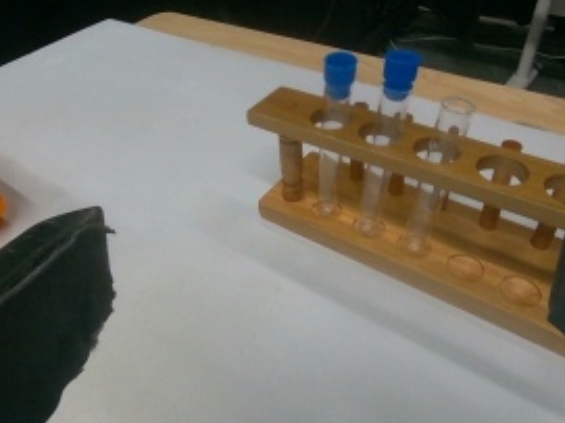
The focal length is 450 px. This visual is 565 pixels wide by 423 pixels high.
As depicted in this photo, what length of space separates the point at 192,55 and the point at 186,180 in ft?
0.752

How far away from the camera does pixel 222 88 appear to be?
45.5 centimetres

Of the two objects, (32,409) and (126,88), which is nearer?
(32,409)

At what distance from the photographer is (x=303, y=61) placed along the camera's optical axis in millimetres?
529

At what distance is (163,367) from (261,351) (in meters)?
0.052

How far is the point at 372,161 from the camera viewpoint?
0.226 m

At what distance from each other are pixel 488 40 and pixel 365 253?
195.6 centimetres

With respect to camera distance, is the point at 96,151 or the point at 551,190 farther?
the point at 96,151

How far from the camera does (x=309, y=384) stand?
22.7 centimetres

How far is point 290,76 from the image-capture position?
46.4cm

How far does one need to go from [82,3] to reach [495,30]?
65.40 inches

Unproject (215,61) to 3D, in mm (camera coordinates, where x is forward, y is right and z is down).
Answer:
(500, -74, -168)

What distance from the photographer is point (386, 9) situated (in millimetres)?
1811

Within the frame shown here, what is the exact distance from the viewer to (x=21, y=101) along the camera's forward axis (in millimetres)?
466

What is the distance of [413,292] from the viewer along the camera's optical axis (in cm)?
26.2

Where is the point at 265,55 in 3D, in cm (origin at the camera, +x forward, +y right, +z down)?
(54.7, -2.0, -19.1)

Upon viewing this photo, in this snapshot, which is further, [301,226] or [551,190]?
[301,226]

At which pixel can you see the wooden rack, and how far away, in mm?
(486, 201), 201 mm
